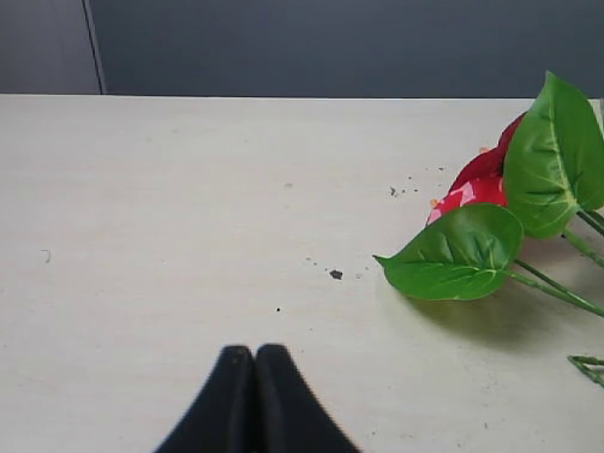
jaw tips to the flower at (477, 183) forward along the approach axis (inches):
10.6
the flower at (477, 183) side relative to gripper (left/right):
right
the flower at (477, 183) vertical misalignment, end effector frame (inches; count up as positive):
-1.3
